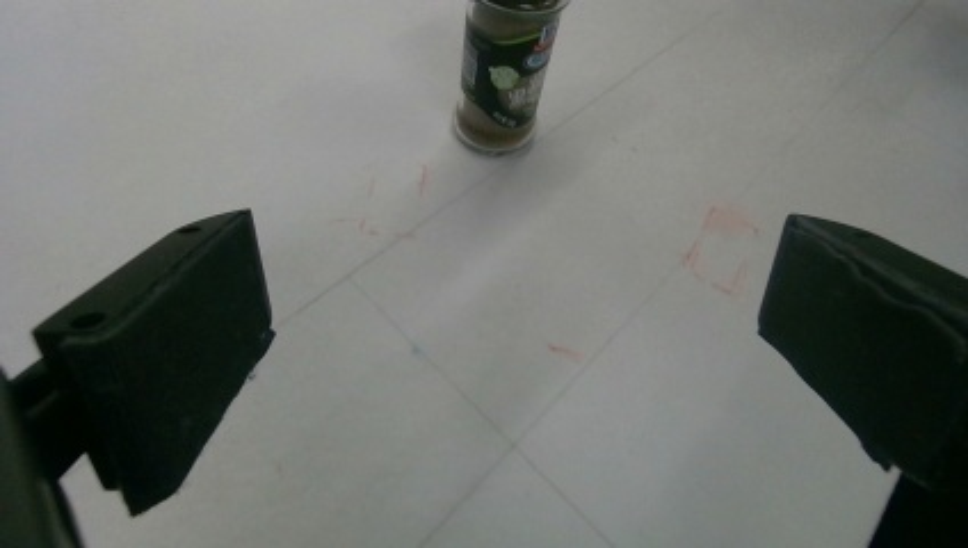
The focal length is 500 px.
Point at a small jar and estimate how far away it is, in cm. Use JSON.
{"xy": [512, 26], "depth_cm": 18.8}
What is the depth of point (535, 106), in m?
0.229
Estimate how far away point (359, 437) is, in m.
0.168
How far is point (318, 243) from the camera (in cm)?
20.7
